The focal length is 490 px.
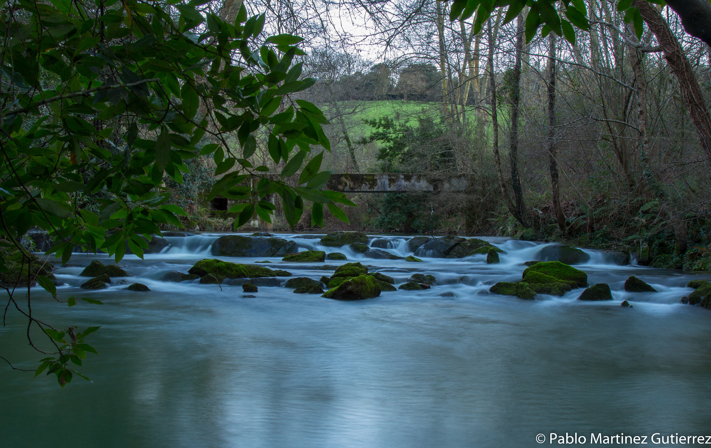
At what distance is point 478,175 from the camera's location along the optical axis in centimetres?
2259

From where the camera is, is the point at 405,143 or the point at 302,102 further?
the point at 405,143

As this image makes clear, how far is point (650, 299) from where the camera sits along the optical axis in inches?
360

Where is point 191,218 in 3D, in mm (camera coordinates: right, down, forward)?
(-7651, -243, 22672)

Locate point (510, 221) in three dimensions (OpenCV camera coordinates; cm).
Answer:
(662, -12, 2066)

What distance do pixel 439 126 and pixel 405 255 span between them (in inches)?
383

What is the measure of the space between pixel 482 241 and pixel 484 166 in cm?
607

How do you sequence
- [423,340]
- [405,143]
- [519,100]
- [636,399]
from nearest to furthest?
[636,399] → [423,340] → [519,100] → [405,143]

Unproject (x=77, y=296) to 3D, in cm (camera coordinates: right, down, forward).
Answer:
(-508, 132, 886)

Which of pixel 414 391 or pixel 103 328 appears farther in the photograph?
pixel 103 328

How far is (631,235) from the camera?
13508mm

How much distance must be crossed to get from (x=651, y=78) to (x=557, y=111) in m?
3.51

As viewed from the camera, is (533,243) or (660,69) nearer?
(660,69)

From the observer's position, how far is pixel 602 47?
40.7 ft

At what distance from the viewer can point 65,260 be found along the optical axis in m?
1.71

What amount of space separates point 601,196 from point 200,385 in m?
14.0

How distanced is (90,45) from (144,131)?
1020cm

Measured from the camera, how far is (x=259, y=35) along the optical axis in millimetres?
6422

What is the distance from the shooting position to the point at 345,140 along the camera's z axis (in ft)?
114

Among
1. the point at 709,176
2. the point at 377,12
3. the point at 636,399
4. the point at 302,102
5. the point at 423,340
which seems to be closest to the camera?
the point at 302,102

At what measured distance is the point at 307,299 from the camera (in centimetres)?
907

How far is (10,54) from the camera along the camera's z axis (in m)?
1.39

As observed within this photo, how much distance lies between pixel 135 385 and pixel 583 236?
579 inches
